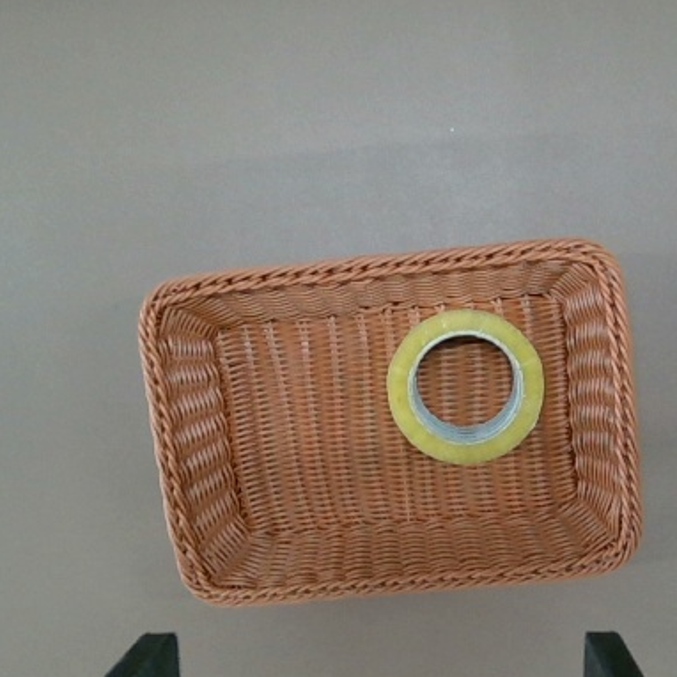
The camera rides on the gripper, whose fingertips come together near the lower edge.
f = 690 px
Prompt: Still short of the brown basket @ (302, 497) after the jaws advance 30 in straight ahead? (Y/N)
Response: N

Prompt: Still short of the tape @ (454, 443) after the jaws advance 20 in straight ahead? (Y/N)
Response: N

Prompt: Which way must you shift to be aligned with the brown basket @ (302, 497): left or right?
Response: left

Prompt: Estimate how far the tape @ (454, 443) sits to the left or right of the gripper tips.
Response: right by 1.1 in

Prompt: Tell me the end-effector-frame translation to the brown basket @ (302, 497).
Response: left by 3.6 in, down by 2.4 in, forward by 15.3 in

